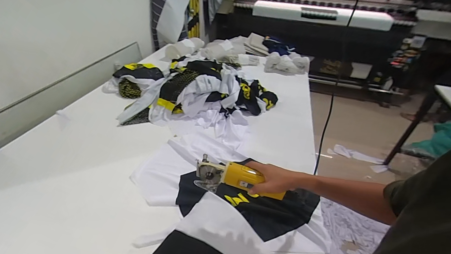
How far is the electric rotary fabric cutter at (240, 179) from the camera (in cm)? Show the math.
Edges: (196, 169), (284, 195)
Physical size across the view ≈ 25.4 cm
Apparent size = √((284 - 196)² + (195 - 169)²) = 92 px
Focal length ≈ 220 px
Distance from the camera = focal length · physical size / apparent size = 220 · 25.4 / 92 = 60.7 cm
